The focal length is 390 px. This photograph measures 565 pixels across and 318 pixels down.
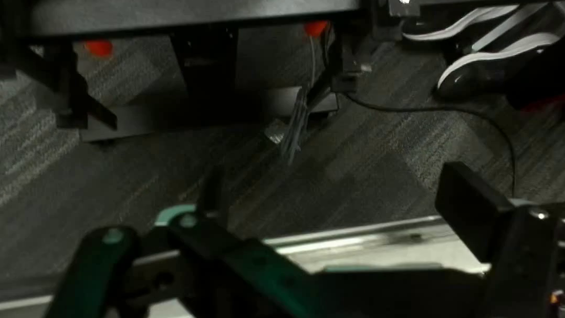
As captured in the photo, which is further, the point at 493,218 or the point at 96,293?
the point at 493,218

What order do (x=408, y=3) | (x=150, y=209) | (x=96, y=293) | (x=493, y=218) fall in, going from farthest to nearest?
(x=150, y=209), (x=408, y=3), (x=493, y=218), (x=96, y=293)

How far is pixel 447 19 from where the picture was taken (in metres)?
1.31

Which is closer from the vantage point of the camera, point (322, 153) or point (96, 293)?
point (96, 293)

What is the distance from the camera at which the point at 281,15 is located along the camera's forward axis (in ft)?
1.01

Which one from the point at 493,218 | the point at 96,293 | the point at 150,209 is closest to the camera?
the point at 96,293

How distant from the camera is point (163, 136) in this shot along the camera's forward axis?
1.18 m

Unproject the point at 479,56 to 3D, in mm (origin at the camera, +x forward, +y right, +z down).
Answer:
(1228, 618, -322)

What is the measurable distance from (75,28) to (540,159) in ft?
4.77

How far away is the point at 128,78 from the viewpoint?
1197 millimetres

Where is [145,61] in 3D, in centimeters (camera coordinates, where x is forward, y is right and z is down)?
(121.0, -43.0, -30.4)

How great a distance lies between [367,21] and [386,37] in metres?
0.02

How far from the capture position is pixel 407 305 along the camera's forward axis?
8.2cm

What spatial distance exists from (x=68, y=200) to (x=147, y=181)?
0.747 ft

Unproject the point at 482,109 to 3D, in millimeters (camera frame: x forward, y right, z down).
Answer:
(1322, 680, -169)

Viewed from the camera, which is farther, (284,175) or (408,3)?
(284,175)

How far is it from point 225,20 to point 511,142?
1.30m

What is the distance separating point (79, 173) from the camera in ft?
3.71

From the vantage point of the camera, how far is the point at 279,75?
1.25 metres

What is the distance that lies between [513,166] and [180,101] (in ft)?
3.63

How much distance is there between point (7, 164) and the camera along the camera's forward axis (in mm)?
1112

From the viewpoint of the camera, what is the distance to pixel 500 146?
1305 millimetres

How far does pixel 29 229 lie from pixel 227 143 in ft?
2.01
